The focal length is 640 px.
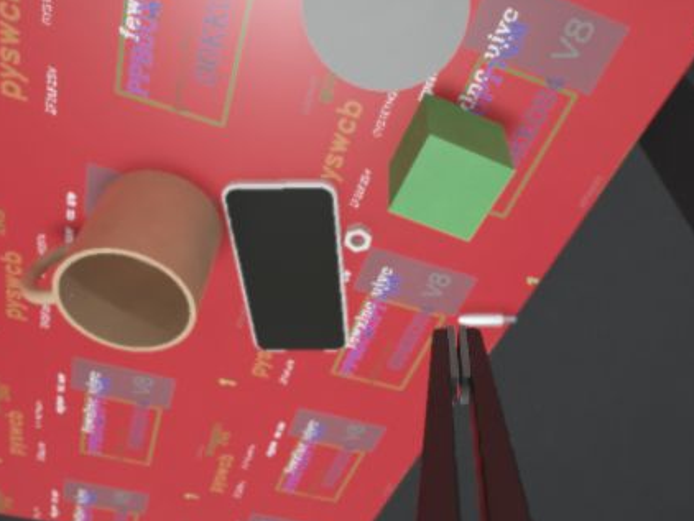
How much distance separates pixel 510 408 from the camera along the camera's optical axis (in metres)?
1.631

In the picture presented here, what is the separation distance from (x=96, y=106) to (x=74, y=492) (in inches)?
17.11

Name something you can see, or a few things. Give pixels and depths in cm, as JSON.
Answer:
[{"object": "cube", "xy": [448, 168], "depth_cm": 34.3}, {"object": "mug", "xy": [125, 285], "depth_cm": 43.2}, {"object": "nut", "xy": [359, 230], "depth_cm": 42.3}, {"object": "coaster", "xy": [385, 2], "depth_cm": 33.9}, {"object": "phone", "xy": [290, 262], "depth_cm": 44.3}, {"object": "plug", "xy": [484, 318], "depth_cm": 46.5}]

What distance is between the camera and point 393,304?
0.474m

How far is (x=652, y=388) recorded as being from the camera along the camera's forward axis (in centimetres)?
156.2

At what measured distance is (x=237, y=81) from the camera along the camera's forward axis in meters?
0.374

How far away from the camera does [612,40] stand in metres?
0.347

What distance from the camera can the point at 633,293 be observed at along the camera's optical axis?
1372 millimetres

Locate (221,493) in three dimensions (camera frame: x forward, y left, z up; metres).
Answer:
(0.643, 0.126, -0.236)

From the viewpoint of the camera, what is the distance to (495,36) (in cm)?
35.0

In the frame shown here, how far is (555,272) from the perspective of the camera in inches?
52.95

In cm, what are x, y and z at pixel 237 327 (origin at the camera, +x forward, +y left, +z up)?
(49.6, 8.3, -5.2)
